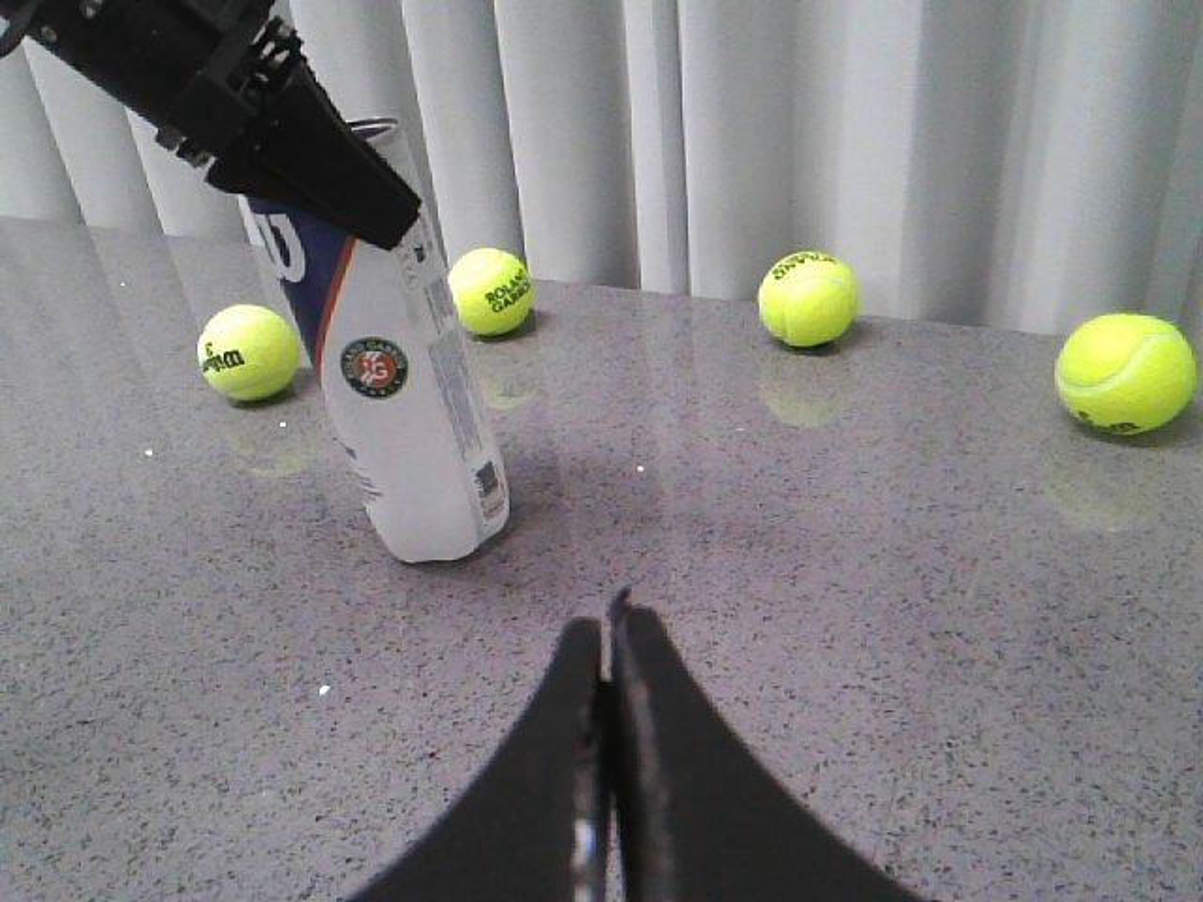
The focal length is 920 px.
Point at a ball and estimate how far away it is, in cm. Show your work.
Position in the image: (1124, 365)
Edge pixels: (1125, 312), (1125, 433)
Size in pixels = 433 - 312 = 121 px
True size ≈ 6.7 cm
Depth = focal length * true size / size in pixels = 920 * 6.7 / 121 = 50.9 cm
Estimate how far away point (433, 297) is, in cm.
40.4
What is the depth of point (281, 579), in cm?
48.4
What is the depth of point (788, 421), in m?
0.579
